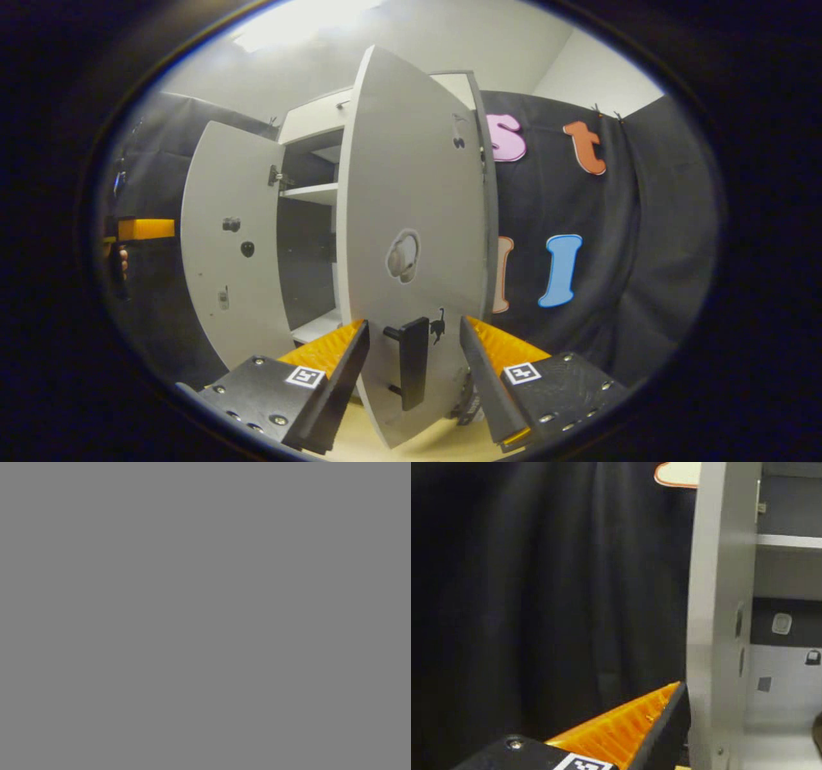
Operator: What distance is pixel 635,565 from the camera at in mm? Roughly is fine. Tell me briefly.
Robot: 699 millimeters, roughly.
Operator: Tell me which of pixel 721,480 and pixel 814,572 sits nearer to the lens. Tell me briefly.
Robot: Pixel 721,480 is the nearer one.
Operator: Compared with pixel 541,505, is pixel 617,664 closer to the camera?
Robot: no
Operator: What is the depth value of pixel 568,521 in mm? Roughly is fine. Tell me briefly.
Robot: Depth: 633 millimeters.
Operator: Is the gap between the camera and pixel 639,593 smaller than 350 millimeters?
Robot: no
Operator: I need the actual distance from pixel 721,480 to pixel 568,521, not the on-screen one. Answer in mm. Roughly is fine. Tell me briefly.
Robot: Just about 540 millimeters.
Operator: What's the spatial distance between pixel 639,593 and pixel 814,572 in mm? Roughly is fine. Tell me briefly.
Robot: 372 millimeters or so.
